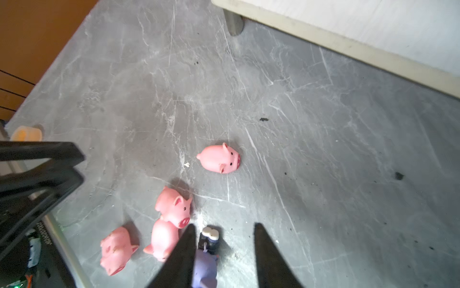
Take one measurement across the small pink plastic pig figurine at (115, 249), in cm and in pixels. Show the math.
Physical span ~ 3.9 cm
Edge pixels: (106, 237), (126, 263)
Span in pixels = sqrt((126 - 106)**2 + (263 - 237)**2) = 33 px
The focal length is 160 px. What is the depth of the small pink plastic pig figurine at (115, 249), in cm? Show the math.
Distance from the camera = focal length * physical span / span in pixels = 160 * 3.9 / 33 = 18.9 cm
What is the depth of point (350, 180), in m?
0.169
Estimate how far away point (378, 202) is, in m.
0.159
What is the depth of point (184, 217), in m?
0.181
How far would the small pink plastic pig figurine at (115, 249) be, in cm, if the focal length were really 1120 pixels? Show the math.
Distance from the camera = focal length * physical span / span in pixels = 1120 * 3.9 / 33 = 132.4 cm
